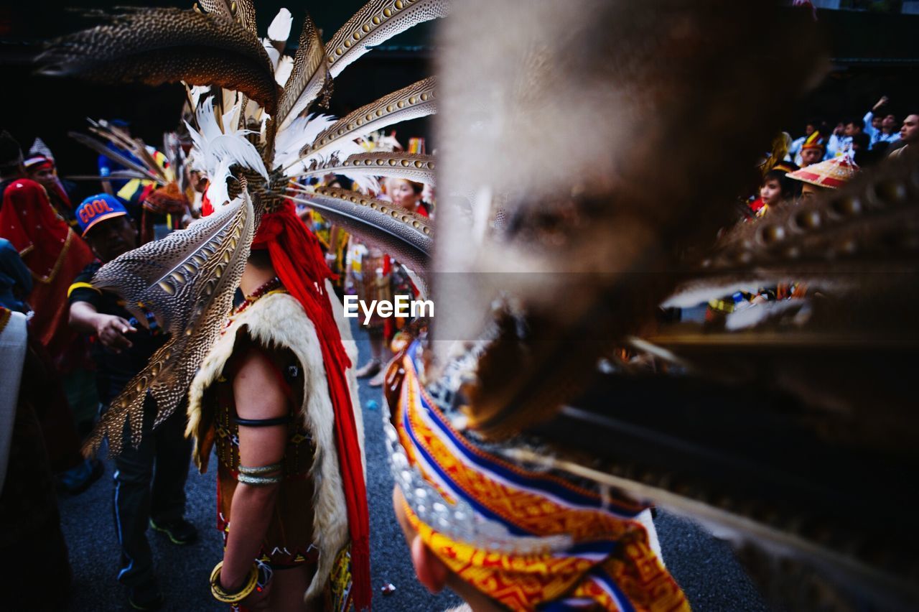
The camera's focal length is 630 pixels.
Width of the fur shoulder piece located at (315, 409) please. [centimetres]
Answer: Around 33.7 cm, I'd say.
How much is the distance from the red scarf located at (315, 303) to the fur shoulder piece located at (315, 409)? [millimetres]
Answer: Best guess: 239 mm.
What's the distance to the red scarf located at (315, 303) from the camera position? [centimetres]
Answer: About 136.2 cm.
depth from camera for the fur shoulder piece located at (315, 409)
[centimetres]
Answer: It's 125.5 cm away.
